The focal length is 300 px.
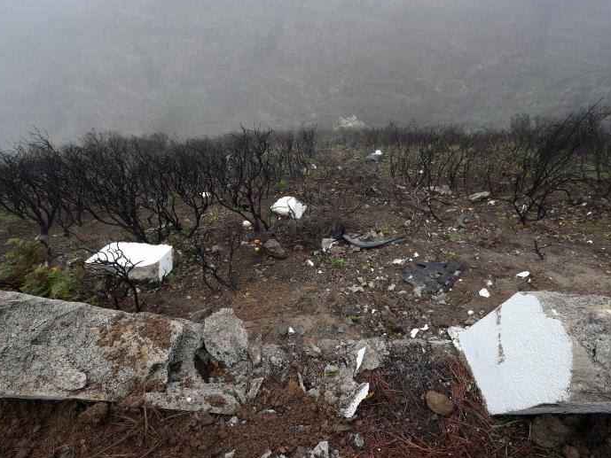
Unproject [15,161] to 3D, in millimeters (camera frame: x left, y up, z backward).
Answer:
(7606, 1773, -7800)

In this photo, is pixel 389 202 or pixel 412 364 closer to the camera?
pixel 412 364

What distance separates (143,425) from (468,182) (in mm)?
9112

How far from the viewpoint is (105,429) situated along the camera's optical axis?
1984 mm

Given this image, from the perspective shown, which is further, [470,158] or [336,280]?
[470,158]

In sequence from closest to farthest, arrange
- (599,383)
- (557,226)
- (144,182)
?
(599,383) → (557,226) → (144,182)

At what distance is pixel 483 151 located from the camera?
1147 cm

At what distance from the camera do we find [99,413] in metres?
1.98

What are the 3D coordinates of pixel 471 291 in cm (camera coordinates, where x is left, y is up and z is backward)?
(-219, -82, -396)

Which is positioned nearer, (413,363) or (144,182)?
(413,363)

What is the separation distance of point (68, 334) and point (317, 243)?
3.57m

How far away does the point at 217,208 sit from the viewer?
7399mm

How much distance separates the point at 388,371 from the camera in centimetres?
245

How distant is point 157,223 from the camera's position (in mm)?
6907

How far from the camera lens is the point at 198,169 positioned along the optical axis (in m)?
6.87

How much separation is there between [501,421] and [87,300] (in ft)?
15.3

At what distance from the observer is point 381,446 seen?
1994 millimetres

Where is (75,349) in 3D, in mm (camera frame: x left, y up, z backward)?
(1719, -902, -2229)

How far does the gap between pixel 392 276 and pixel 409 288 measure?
30cm

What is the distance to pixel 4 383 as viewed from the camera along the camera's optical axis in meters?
1.98

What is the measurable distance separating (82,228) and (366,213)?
6.64 metres

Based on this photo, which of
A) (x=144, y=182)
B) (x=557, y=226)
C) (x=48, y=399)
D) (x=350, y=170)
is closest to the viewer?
(x=48, y=399)

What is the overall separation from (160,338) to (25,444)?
3.18 feet
